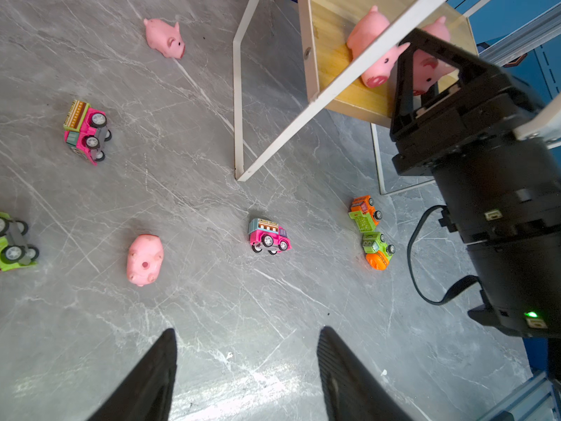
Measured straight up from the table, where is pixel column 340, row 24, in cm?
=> It's 16.1 centimetres up.
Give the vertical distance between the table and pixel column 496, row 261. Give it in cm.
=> It's 20.0 centimetres up.
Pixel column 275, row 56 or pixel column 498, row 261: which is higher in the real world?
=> Pixel column 498, row 261 is higher.
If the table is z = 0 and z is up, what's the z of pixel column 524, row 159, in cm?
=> Its height is 22.3 centimetres.
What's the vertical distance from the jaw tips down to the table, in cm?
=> The tips are 17.6 centimetres up.
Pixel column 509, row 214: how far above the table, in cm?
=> It's 21.2 centimetres up.
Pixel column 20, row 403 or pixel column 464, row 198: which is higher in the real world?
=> It's pixel column 464, row 198.
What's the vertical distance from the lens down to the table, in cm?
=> The camera is at 27.0 centimetres.
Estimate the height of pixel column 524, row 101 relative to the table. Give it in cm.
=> It's 22.9 centimetres up.
